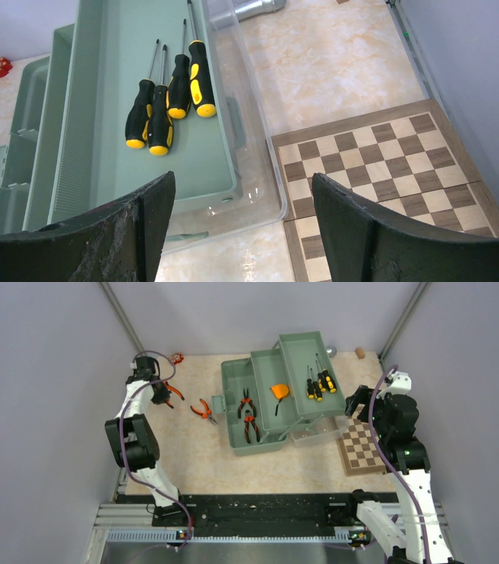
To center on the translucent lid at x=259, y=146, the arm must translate right.
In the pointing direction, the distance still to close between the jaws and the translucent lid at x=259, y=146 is 22 centimetres.
